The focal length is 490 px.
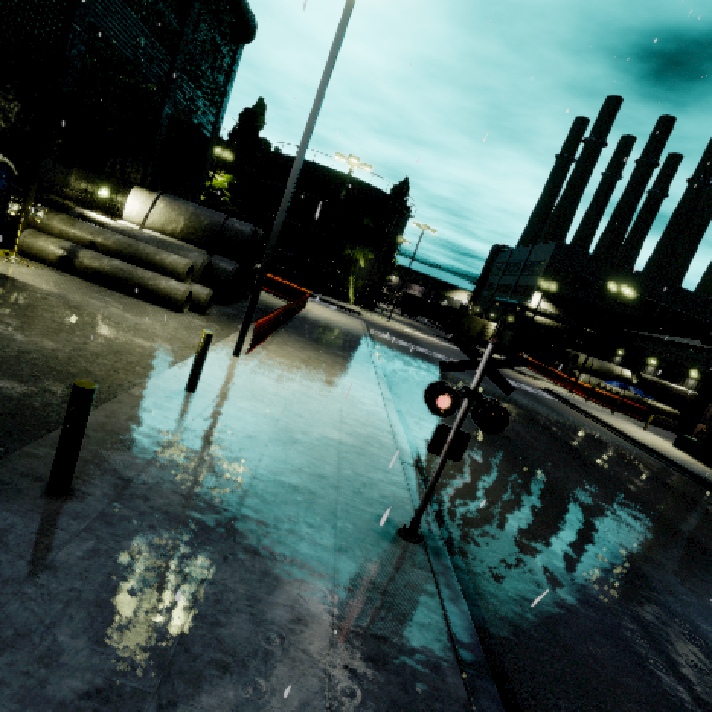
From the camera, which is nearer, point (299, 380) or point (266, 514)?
point (266, 514)

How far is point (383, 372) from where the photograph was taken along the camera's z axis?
20.0 metres

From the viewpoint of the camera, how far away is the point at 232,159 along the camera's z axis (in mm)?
52242

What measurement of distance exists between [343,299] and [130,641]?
5034cm

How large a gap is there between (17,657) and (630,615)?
8025 mm

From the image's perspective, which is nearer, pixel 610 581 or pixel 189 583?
pixel 189 583

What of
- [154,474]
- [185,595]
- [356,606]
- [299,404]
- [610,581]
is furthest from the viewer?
[299,404]

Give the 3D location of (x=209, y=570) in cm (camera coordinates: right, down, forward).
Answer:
(-140, 205, 449)

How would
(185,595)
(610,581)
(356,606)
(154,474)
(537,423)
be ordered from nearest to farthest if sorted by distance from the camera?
(185,595) → (356,606) → (154,474) → (610,581) → (537,423)

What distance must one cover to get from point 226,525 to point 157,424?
2.51 m

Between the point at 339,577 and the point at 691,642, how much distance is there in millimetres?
5896

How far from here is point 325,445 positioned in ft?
29.1

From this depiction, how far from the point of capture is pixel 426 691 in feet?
13.4

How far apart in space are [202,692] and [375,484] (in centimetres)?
495

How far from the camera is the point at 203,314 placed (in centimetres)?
1764

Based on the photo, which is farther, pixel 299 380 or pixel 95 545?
pixel 299 380

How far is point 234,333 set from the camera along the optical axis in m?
16.5

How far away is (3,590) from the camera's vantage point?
3422 millimetres

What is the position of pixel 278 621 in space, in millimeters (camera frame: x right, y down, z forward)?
(-697, 2357, 4204)

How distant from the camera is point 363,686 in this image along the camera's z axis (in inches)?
153

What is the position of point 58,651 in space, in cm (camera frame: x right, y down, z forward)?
(-203, 202, 314)

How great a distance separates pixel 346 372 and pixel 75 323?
820cm

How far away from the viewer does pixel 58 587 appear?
364cm
